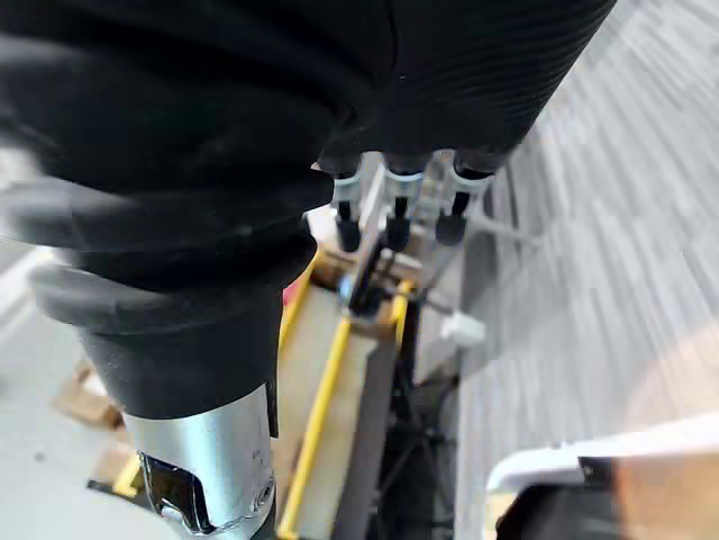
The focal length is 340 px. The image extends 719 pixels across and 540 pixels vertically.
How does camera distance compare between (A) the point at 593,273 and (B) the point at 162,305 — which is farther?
(A) the point at 593,273

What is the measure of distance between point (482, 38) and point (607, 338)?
1115 millimetres

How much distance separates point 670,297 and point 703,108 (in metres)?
0.506

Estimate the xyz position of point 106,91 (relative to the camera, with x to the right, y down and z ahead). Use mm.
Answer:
(-28, -22, 38)

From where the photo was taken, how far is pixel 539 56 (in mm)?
61

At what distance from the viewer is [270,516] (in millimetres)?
108

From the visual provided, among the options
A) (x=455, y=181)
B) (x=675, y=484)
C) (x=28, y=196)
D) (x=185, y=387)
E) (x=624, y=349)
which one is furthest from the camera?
(x=624, y=349)

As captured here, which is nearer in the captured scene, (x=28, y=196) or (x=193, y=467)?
(x=28, y=196)

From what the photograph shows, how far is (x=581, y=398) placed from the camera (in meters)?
0.941

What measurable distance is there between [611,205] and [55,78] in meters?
1.332

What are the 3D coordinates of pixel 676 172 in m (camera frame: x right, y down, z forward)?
(0.854, -0.294, 0.865)

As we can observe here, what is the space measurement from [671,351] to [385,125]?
101.0 cm

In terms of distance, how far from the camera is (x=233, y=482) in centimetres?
8.5

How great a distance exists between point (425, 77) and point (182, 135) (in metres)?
0.046

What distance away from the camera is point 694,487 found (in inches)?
7.81

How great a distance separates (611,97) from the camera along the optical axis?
1.183 m

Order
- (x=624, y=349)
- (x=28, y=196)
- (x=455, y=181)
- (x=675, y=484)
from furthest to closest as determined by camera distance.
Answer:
(x=624, y=349) → (x=675, y=484) → (x=455, y=181) → (x=28, y=196)

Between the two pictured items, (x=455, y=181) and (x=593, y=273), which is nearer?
(x=455, y=181)

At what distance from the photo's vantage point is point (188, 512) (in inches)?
3.21

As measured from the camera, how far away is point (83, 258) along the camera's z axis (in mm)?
55

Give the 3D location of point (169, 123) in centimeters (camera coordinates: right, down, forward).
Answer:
(-2.3, -2.1, 4.3)

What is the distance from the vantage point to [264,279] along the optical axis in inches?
2.54

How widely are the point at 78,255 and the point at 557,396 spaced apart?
1228mm
